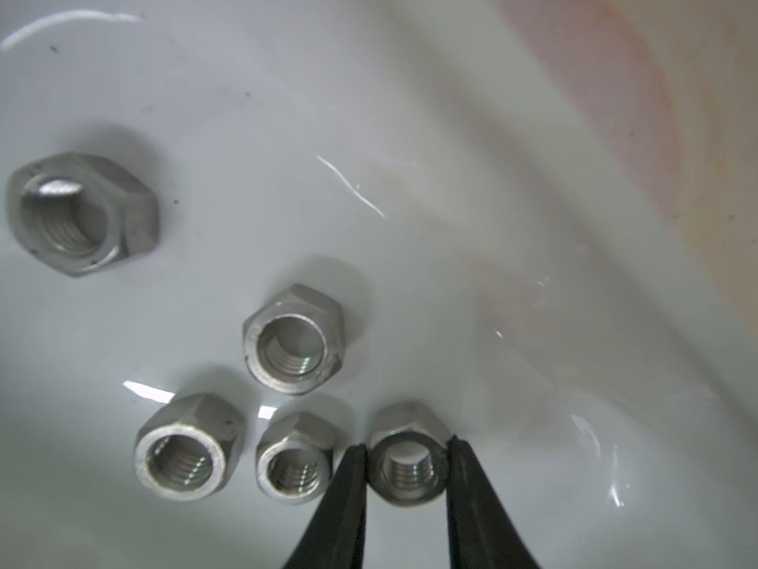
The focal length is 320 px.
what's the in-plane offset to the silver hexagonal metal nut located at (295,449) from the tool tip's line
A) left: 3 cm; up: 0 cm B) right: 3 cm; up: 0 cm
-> A)
